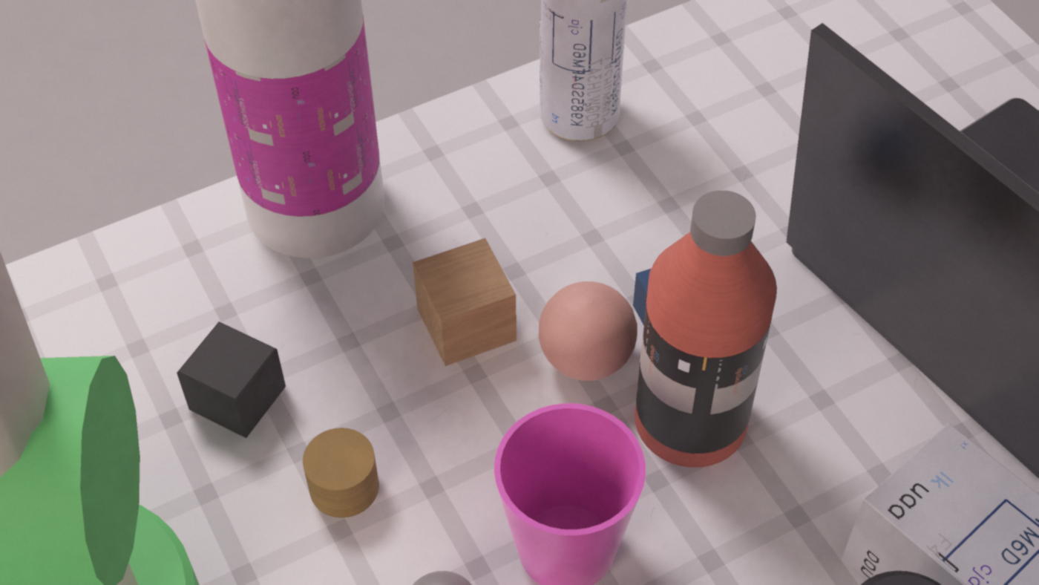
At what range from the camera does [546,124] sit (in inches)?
38.57

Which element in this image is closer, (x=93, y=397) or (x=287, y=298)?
(x=93, y=397)

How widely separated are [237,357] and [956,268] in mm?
390

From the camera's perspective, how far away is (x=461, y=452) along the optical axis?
83.9 centimetres

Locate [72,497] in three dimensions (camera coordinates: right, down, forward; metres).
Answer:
(-0.178, 0.082, 0.595)

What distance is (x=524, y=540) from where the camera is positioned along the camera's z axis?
0.745m

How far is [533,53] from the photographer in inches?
91.82

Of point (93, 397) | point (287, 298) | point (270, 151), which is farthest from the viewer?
point (287, 298)

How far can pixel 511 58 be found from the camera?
232.6 centimetres

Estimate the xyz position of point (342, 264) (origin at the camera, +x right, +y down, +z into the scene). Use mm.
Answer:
(-109, -17, 920)

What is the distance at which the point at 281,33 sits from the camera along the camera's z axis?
0.774 metres

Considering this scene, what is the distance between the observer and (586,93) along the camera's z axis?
941 millimetres

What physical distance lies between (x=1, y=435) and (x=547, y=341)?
338 millimetres

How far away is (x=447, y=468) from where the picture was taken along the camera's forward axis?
2.733 feet

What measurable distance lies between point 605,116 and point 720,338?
0.894 feet

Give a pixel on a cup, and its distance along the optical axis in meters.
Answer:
(568, 491), 0.805 meters

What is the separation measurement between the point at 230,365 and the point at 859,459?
354 mm

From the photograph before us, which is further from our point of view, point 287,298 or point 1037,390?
point 287,298
